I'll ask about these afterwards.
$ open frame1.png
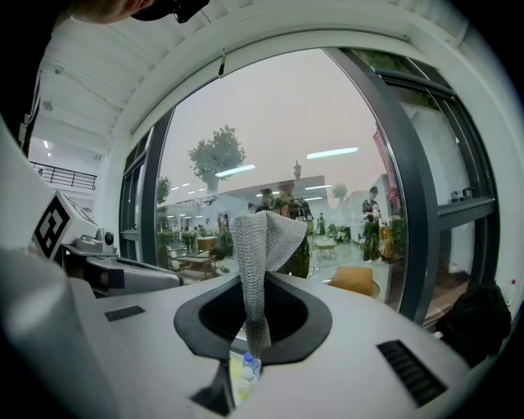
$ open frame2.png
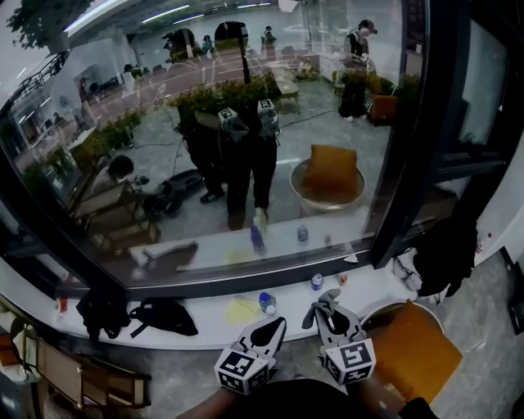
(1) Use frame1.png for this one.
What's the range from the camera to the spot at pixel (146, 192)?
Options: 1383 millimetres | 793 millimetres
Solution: 793 millimetres
